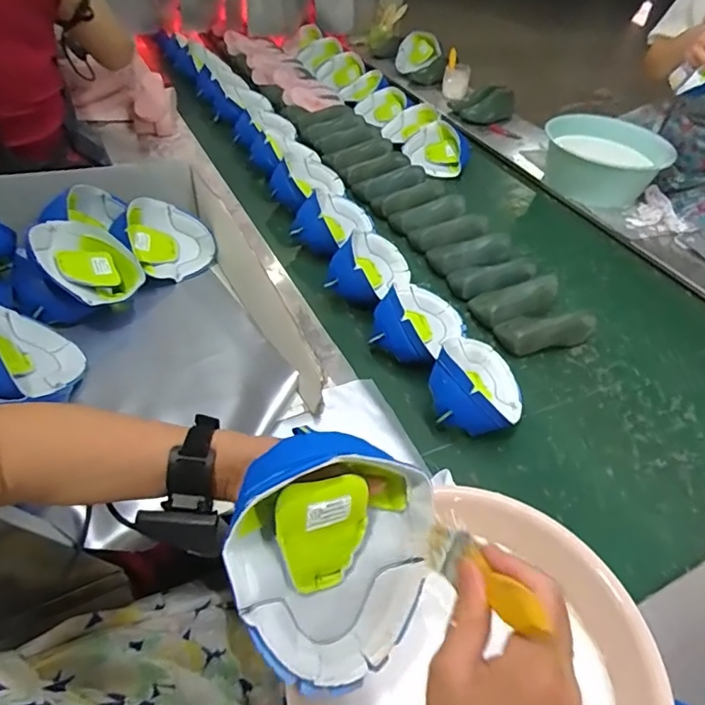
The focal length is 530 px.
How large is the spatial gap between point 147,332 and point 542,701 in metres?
0.737

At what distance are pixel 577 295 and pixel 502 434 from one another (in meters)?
0.451

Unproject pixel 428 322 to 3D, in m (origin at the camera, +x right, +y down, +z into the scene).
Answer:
(0.133, -0.053, 0.937)

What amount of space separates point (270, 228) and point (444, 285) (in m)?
0.391

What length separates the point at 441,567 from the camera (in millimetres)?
377

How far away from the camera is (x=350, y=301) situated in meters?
0.981

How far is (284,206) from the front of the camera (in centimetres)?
118.5

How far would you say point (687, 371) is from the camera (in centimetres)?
97.9

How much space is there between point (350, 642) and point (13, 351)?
0.562 meters

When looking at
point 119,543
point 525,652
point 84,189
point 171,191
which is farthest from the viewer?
point 171,191

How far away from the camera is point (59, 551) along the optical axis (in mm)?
569

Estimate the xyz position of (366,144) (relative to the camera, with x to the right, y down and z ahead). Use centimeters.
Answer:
(3.6, -53.6, 136.9)

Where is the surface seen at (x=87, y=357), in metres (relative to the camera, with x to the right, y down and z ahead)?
(-0.381, 0.007, 0.764)

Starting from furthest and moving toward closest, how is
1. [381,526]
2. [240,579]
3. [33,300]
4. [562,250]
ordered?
[562,250]
[33,300]
[381,526]
[240,579]

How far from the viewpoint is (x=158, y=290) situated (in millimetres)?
905

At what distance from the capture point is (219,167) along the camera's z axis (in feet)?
4.594

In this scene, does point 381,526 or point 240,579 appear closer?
point 240,579

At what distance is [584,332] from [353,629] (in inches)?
28.95

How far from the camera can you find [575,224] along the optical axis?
1340 millimetres

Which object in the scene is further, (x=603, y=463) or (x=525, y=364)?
(x=525, y=364)

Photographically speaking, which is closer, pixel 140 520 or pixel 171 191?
pixel 140 520

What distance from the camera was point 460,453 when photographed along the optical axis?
76.6 cm

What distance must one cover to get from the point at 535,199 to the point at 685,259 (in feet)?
1.291
